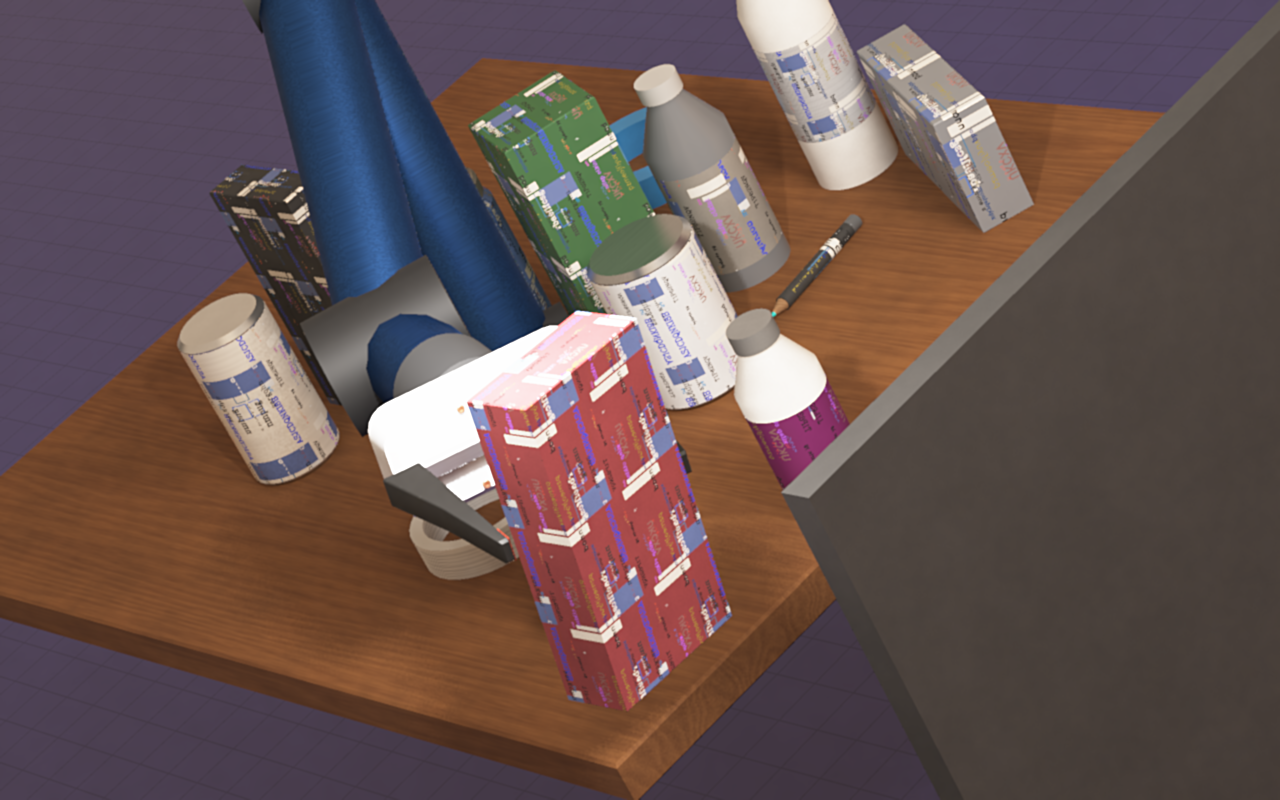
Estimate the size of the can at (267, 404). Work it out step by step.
True size: about 13.4 cm
Endpoints: (209, 304), (308, 474)
Apparent size = sqrt((308 - 209)^2 + (474 - 304)^2) = 197 px
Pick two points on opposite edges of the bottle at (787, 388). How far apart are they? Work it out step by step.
True size: about 5.3 cm
Endpoints: (743, 412), (822, 371)
Apparent size = sqrt((822 - 743)^2 + (412 - 371)^2) = 89 px
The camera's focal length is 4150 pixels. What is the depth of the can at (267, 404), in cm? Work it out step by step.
Depth = focal length * true size / apparent size = 4150 * 13.4 / 197 = 282.3 cm
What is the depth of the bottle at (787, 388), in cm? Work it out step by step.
Depth = focal length * true size / apparent size = 4150 * 5.3 / 89 = 247.1 cm
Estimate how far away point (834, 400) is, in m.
2.484
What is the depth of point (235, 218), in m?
2.831
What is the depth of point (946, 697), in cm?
208.5
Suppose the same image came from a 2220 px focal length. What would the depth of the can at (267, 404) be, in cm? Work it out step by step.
Depth = focal length * true size / apparent size = 2220 * 13.4 / 197 = 151.0 cm
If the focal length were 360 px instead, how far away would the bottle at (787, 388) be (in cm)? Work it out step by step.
Depth = focal length * true size / apparent size = 360 * 5.3 / 89 = 21.4 cm
